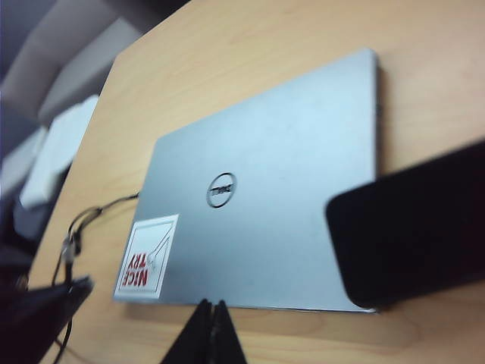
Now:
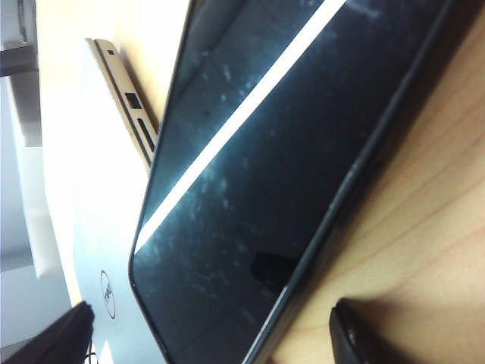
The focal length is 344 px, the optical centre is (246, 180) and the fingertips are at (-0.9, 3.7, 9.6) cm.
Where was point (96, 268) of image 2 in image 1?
[211, 170]
